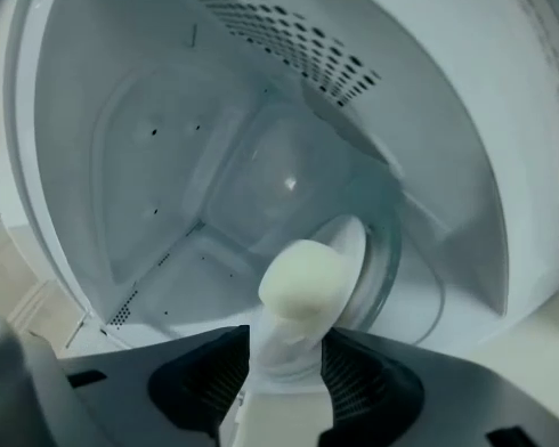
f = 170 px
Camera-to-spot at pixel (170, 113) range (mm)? 120mm
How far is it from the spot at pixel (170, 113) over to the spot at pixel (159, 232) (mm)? 155mm
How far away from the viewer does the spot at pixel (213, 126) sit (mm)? 188mm
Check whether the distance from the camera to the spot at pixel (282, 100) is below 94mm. no
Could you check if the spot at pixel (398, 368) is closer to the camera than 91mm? yes
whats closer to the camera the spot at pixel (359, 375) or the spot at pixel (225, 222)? the spot at pixel (359, 375)
